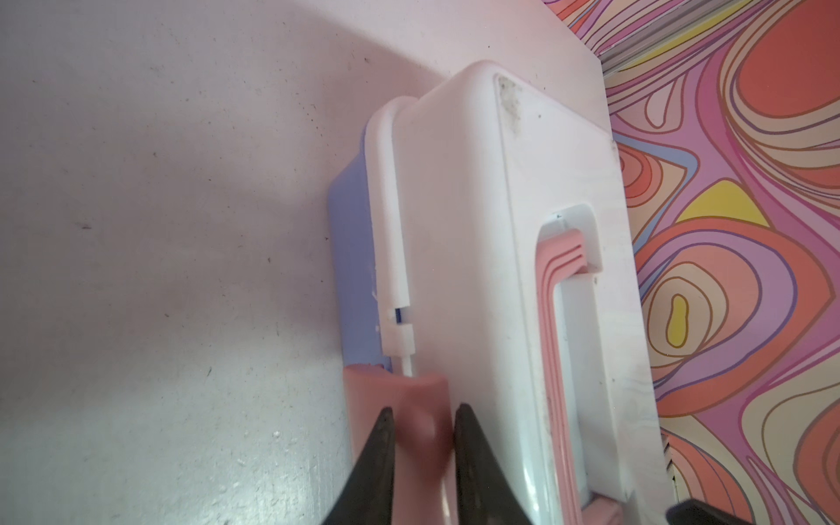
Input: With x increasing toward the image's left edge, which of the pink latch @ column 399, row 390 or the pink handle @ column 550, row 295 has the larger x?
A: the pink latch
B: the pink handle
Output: A: the pink latch
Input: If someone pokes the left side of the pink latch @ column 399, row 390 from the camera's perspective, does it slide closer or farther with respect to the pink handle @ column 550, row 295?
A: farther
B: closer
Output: B: closer
